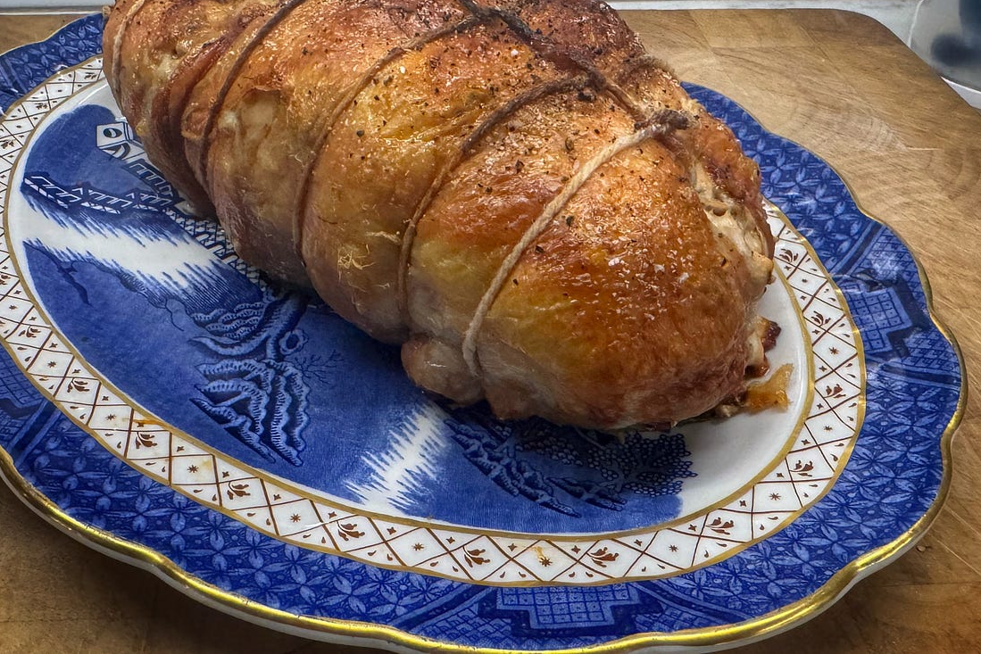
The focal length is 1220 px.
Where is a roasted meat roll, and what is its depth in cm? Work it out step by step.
Pixel: (462, 178)
Endpoints: (114, 6), (764, 335)
Size in the image = √((764 − 114)² + (335 − 6)²) = 729 px
True size ≈ 23.0 cm
Distance from the camera = focal length × true size / size in the image = 1220 × 23.0 / 729 = 38.5 cm
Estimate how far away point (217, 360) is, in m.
0.420
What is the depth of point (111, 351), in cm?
41.2
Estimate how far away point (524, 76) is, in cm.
38.7
